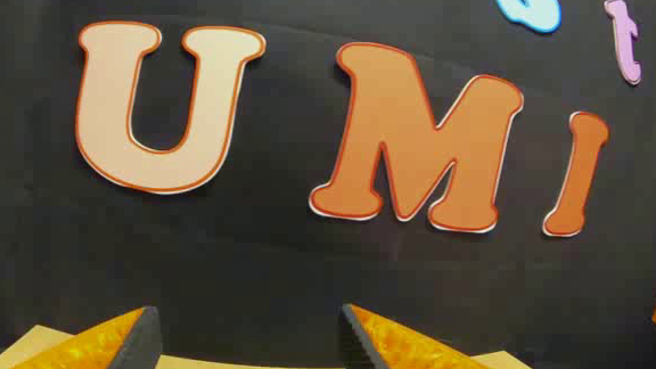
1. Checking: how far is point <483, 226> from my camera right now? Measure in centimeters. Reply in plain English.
The range from the camera to point <483, 226> is 65.1 centimetres.
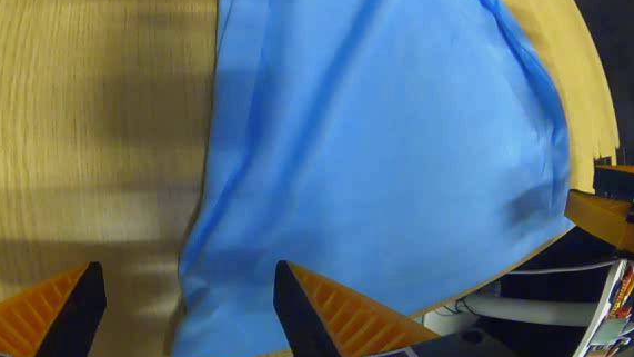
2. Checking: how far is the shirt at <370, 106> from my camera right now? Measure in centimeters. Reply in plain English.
The range from the camera to the shirt at <370, 106> is 23.1 centimetres.
